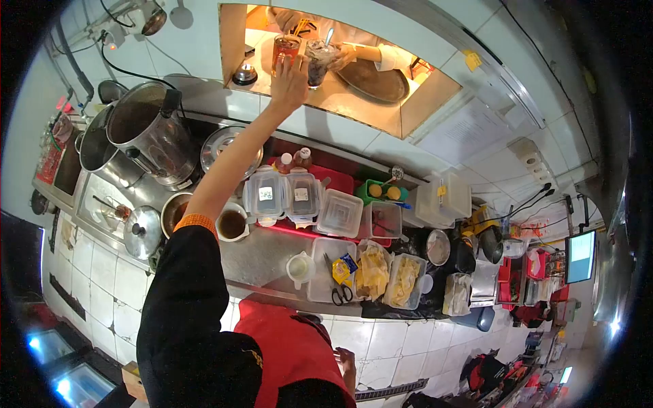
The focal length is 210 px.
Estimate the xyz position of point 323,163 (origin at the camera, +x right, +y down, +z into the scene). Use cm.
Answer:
(0.7, -16.3, 80.5)

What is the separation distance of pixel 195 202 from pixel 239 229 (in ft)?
1.01

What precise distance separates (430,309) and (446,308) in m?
0.09

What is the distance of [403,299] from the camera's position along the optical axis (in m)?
0.84

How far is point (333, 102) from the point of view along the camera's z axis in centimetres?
60.4

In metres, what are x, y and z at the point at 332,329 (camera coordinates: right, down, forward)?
(0.089, 1.026, 1.516)

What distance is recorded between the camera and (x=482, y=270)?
1.03 meters

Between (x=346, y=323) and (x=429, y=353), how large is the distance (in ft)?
4.10

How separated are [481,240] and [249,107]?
1201 millimetres

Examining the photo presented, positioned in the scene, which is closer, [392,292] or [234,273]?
[234,273]

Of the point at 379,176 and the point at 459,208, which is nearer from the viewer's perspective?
the point at 459,208

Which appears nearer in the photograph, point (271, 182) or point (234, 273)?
point (271, 182)

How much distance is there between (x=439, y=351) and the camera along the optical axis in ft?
5.77

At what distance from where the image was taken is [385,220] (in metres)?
0.84

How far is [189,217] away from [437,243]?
1063mm

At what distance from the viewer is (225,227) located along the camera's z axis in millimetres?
615

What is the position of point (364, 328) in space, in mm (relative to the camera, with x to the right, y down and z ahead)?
(370, 1078, 1587)

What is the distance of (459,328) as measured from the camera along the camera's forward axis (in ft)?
6.28

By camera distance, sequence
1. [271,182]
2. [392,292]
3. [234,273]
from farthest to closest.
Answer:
[392,292], [234,273], [271,182]

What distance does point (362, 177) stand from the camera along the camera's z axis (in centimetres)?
82.7

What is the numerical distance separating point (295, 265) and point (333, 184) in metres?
0.34

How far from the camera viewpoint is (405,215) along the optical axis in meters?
0.83

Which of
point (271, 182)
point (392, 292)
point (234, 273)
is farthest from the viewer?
point (392, 292)
